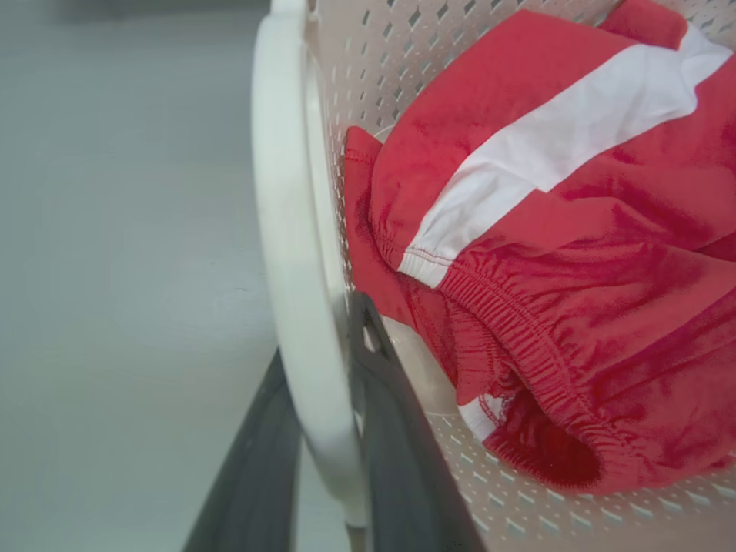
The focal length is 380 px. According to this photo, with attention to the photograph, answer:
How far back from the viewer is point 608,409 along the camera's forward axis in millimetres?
161

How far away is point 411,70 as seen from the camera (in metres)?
0.179

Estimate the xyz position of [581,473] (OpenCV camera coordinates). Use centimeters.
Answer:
(8.5, 7.9, 15.2)

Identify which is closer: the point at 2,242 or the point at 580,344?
the point at 580,344

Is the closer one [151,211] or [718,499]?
[718,499]

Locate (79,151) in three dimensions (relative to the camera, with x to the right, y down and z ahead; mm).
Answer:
(-166, -73, 201)

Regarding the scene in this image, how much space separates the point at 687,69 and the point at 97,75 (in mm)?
293

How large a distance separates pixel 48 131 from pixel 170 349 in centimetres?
14.5

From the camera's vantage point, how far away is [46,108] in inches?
7.81

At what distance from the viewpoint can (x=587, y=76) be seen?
0.158 meters

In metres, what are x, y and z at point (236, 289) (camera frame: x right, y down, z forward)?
(-0.078, 0.008, 0.216)

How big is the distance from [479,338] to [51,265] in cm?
23.4

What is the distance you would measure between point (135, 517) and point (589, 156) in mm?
302

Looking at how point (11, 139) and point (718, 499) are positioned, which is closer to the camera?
point (718, 499)

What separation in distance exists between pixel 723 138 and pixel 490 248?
0.111 metres

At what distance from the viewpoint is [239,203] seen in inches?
8.59

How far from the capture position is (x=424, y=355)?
0.620ft

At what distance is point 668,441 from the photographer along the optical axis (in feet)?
0.494

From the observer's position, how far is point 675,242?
0.167 metres

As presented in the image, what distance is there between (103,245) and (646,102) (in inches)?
10.73

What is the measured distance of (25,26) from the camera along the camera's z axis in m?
0.197
